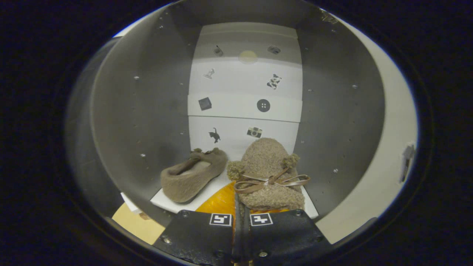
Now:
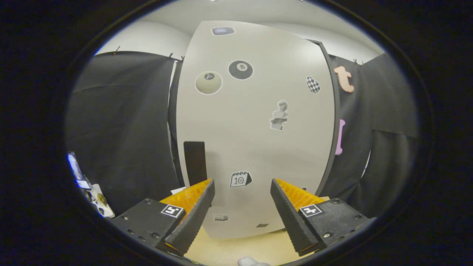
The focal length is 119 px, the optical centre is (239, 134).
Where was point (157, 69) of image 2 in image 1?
out of view
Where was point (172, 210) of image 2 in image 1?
on the gripper
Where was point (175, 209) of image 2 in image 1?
on the gripper
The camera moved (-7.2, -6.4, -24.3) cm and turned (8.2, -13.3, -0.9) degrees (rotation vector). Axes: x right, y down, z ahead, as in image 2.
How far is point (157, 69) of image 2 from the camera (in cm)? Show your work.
Same point in image 1: out of view, so can't triangulate
Depth ≈ 75.9 cm
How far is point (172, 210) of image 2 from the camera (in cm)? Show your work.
Same point in image 1: it moves with the camera, so can't triangulate
Depth ≈ 6.6 cm
